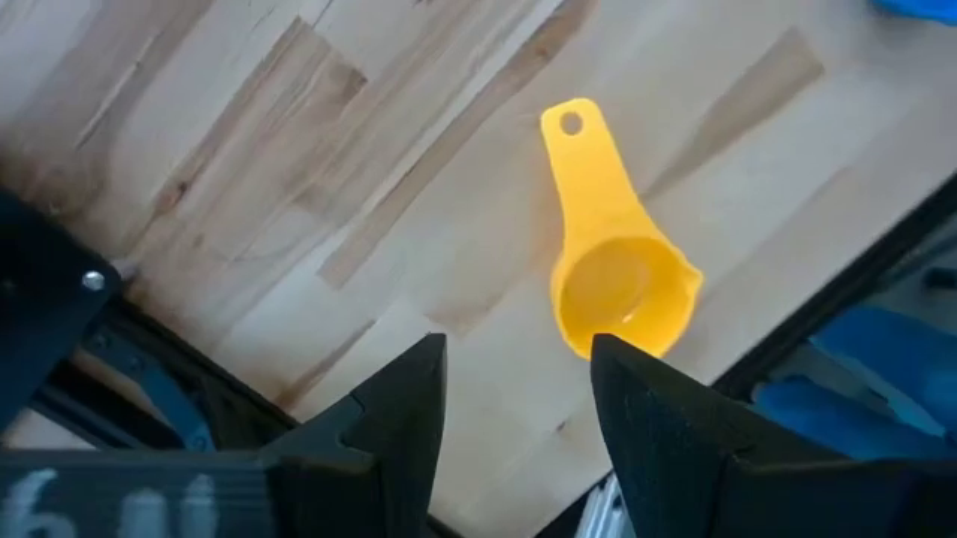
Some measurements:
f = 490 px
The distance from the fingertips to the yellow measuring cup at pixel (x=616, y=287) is eighteen centimetres.
